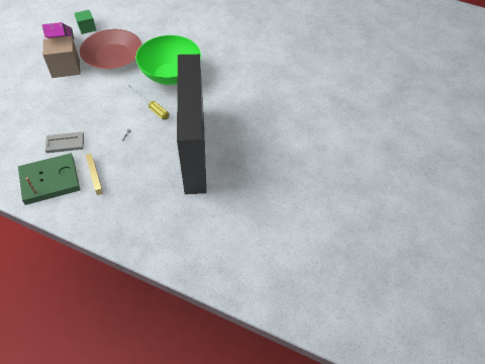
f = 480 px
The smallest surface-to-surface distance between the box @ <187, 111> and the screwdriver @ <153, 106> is 3.1 centimetres.
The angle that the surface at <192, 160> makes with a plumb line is 0 deg.
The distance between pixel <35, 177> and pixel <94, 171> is 10.9 centimetres.
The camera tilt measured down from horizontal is 54 deg.
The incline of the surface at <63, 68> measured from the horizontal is 90 deg.
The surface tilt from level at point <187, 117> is 0 deg.
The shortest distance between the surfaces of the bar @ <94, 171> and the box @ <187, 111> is 15.4 centimetres.
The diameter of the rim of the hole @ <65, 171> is 2.5 centimetres.
